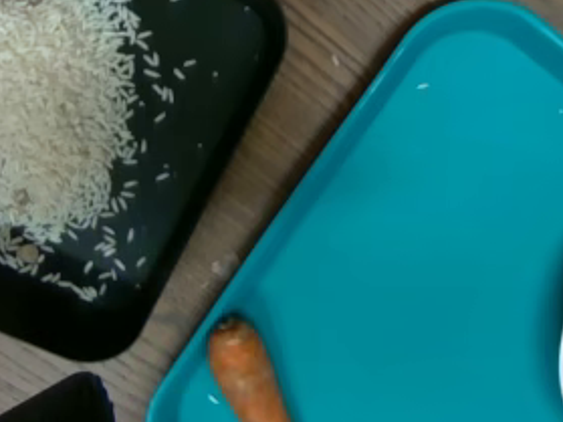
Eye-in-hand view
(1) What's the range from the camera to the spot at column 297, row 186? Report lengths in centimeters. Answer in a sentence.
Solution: The spot at column 297, row 186 is at a depth of 33.1 centimeters.
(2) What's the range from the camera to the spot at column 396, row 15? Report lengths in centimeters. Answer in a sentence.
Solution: The spot at column 396, row 15 is at a depth of 31.1 centimeters.
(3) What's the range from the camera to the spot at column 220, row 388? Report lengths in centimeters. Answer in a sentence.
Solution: The spot at column 220, row 388 is at a depth of 33.2 centimeters.
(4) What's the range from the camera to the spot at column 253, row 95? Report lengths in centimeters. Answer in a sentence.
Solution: The spot at column 253, row 95 is at a depth of 31.7 centimeters.
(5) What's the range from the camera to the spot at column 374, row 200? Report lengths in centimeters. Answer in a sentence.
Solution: The spot at column 374, row 200 is at a depth of 33.0 centimeters.
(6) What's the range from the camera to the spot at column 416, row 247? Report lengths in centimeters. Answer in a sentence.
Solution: The spot at column 416, row 247 is at a depth of 33.5 centimeters.
